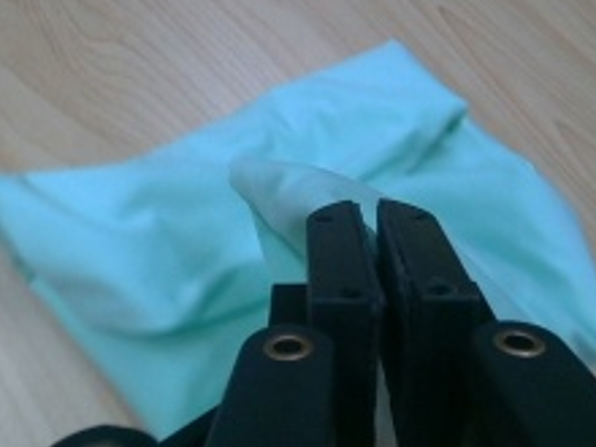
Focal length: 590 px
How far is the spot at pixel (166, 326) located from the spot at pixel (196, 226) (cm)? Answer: Approx. 3.2 centimeters
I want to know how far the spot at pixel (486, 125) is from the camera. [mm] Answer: Approx. 240 millimeters
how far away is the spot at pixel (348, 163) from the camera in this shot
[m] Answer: Approx. 0.207 meters
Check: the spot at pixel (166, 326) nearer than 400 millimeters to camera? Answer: Yes
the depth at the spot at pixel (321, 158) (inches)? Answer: Approx. 8.2 inches
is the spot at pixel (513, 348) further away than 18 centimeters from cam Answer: No
